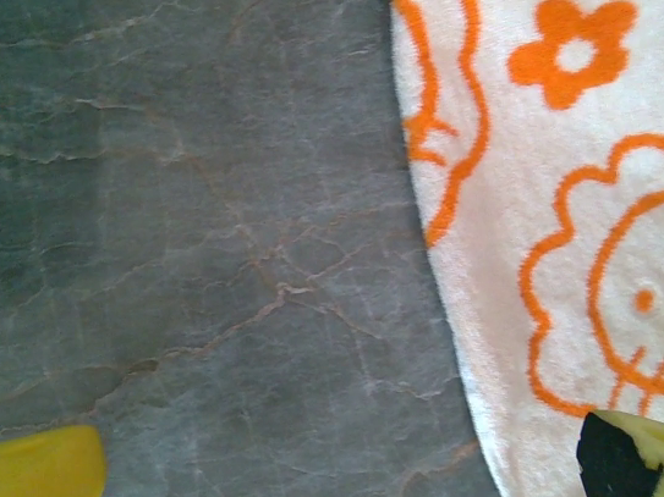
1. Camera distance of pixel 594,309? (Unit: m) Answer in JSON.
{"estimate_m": 0.224}
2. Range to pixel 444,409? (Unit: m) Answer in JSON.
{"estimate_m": 0.203}
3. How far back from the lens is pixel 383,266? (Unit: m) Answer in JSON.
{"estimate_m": 0.201}
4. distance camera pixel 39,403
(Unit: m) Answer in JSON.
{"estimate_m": 0.167}
